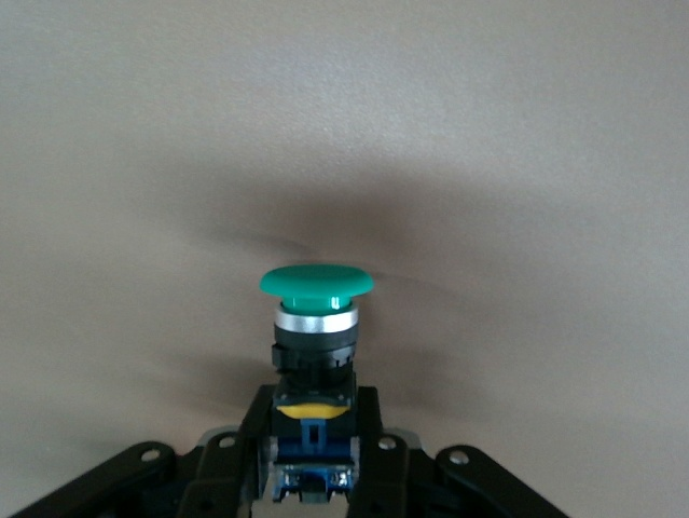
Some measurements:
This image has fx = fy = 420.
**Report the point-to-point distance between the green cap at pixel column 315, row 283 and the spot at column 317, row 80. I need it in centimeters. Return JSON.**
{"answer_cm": 7.7}

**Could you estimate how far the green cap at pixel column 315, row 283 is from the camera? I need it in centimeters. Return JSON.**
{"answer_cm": 13.7}

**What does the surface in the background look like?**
It is a plain, smooth, greyish-beige surface with soft shadows on it.

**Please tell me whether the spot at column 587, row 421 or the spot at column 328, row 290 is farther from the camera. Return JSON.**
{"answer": "spot at column 587, row 421"}

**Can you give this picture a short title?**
Green push button in a gripper

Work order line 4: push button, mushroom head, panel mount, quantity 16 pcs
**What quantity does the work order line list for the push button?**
16 pcs

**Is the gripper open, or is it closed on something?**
It is closed on the body of a push button with a green top.

